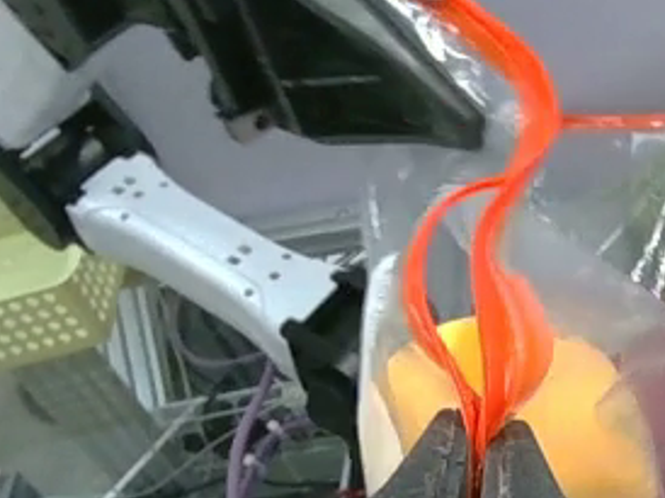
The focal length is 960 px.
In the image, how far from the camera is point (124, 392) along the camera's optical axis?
121.1 centimetres

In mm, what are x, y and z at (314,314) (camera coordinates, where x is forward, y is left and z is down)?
(574, 9, 39)

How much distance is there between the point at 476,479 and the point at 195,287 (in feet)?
1.719

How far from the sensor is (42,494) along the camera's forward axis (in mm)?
1685

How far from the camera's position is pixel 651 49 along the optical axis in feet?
2.440

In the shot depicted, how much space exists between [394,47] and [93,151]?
1.316ft

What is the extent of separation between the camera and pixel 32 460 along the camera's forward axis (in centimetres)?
175.9

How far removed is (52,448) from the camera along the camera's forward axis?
1763 millimetres

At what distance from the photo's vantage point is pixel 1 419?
6.148ft

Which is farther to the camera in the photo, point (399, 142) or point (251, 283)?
point (251, 283)

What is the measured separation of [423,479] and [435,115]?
21.4 centimetres

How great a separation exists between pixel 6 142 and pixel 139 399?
63.6 cm

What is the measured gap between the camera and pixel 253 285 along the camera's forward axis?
1.943 ft

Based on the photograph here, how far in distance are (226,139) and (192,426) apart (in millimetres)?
569

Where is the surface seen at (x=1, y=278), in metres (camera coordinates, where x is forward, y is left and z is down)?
(0.989, 0.310, 0.030)

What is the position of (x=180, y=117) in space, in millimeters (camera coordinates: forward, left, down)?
(867, 125, -111)

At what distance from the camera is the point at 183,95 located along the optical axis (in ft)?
2.797

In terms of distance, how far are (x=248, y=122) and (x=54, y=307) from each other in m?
0.509

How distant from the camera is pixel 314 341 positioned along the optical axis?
56.3cm
